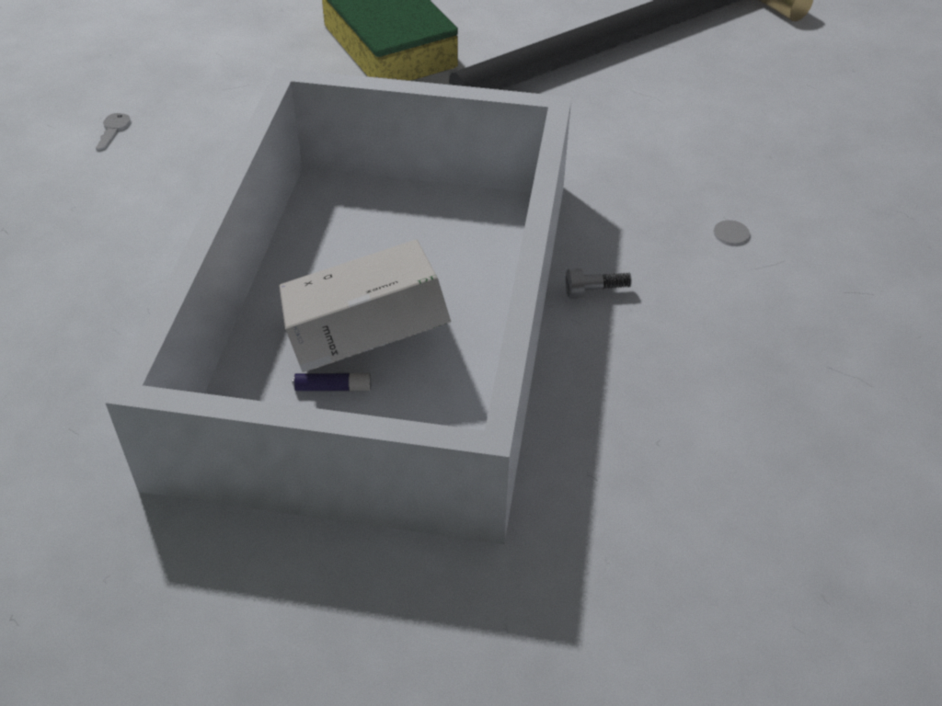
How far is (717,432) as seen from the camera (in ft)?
2.03

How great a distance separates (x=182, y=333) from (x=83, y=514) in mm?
109

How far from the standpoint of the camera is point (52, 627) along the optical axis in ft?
1.75

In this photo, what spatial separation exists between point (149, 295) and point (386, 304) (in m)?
0.18

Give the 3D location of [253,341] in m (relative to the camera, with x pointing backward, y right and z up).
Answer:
(-0.660, -0.132, 0.007)

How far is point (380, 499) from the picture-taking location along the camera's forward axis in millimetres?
555

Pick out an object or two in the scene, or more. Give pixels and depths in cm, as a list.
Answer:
- key (112, 128): 80.7 cm
- bolt (593, 281): 68.3 cm

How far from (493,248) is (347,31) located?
0.858 ft

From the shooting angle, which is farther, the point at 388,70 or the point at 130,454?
the point at 388,70

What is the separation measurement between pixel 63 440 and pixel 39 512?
0.159ft

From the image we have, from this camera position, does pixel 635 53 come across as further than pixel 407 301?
Yes

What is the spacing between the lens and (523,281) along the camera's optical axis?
59.3 cm

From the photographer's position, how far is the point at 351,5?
86.5cm

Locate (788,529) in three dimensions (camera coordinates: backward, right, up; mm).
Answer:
(-574, 168, -94)

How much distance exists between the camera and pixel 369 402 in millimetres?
628

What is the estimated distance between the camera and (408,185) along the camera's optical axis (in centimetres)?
76.3

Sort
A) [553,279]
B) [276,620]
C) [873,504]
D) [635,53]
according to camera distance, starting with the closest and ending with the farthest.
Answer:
[276,620] → [873,504] → [553,279] → [635,53]

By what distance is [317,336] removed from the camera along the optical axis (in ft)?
1.97
